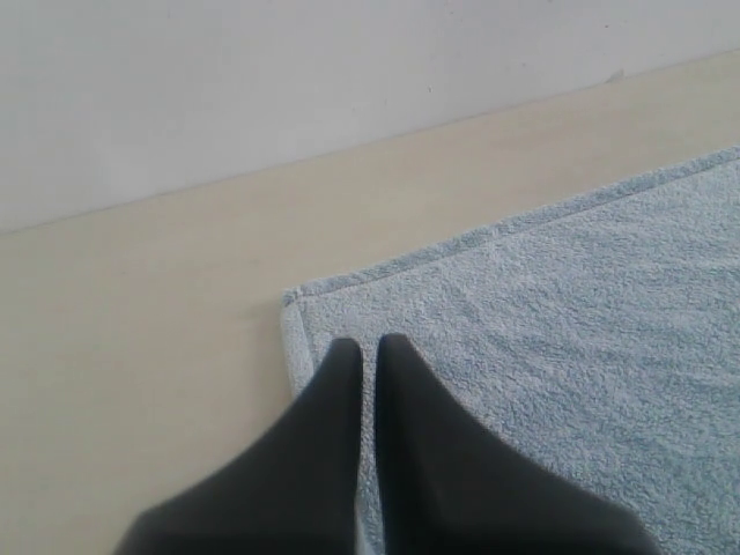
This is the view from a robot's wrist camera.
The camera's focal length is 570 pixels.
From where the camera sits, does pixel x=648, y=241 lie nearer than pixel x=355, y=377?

no

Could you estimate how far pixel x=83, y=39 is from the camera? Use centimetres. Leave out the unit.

57.6

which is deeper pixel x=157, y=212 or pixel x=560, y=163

pixel x=157, y=212

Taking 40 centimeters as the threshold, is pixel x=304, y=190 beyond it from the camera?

yes

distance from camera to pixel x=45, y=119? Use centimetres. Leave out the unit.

61.6

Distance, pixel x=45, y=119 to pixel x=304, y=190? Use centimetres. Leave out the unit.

28.6

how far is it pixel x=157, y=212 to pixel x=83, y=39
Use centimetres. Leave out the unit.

18.8

